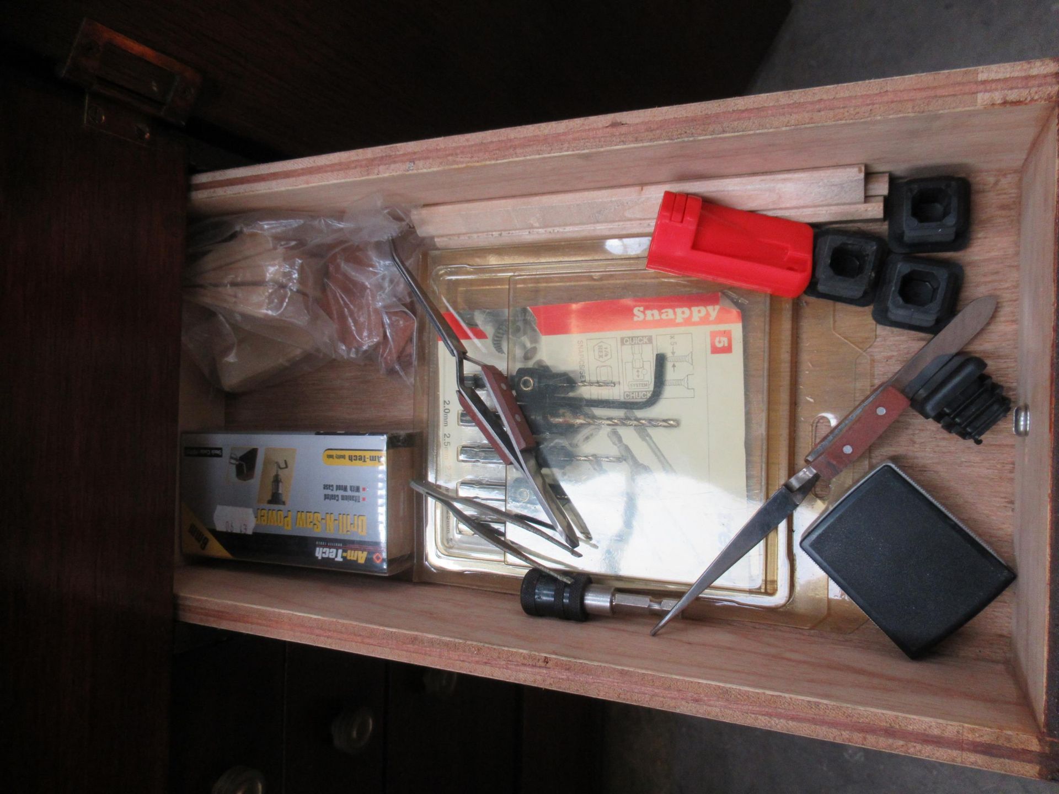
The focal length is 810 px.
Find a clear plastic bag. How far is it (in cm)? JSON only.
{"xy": [298, 294], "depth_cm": 46.0}
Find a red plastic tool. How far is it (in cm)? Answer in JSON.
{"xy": [729, 246], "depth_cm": 36.5}
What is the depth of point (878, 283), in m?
0.37
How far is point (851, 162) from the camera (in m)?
0.34
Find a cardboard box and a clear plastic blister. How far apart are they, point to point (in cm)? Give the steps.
Cardboard box: pixel (299, 499), depth ≈ 46.0 cm
Clear plastic blister: pixel (628, 435), depth ≈ 42.1 cm
Gap in the image plane ≈ 18.6 cm
Depth gap = 46.0 − 42.1 = 3.9 cm
Total distance = √(gap in the image plane² + depth gap²) = √(18.6² + 3.9²) = 19.0 cm
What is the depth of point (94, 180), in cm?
37.9
